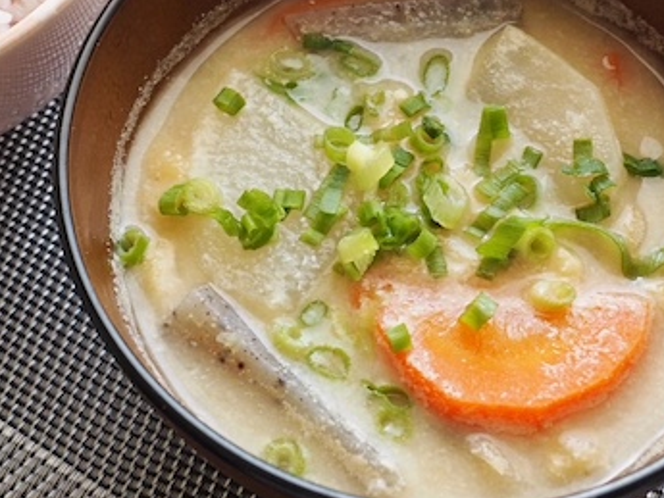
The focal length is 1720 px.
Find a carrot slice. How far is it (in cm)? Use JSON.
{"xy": [510, 352], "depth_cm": 25.6}
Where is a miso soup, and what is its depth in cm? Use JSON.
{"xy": [435, 239], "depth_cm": 26.8}
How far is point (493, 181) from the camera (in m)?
0.275
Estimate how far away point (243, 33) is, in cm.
30.1
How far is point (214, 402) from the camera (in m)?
0.260
